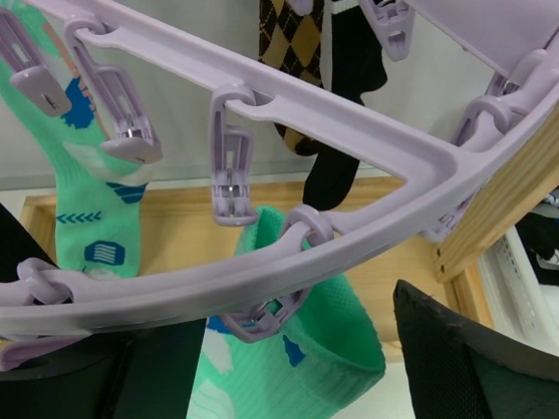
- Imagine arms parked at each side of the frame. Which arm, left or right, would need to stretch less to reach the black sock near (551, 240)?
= right
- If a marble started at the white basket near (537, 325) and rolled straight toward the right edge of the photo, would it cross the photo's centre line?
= no
